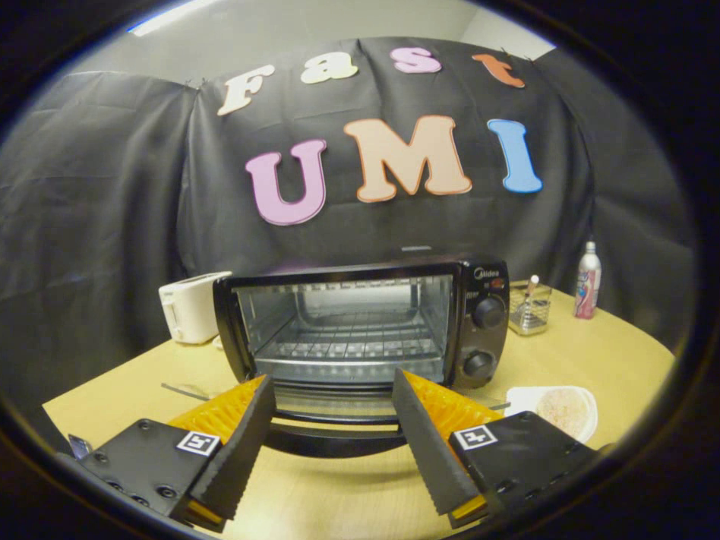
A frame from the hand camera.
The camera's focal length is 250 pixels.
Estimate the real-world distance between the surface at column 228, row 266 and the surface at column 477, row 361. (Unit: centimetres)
89.0
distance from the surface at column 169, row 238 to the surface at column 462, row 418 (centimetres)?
109.9
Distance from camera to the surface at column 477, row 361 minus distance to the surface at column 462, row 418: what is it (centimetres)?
17.3
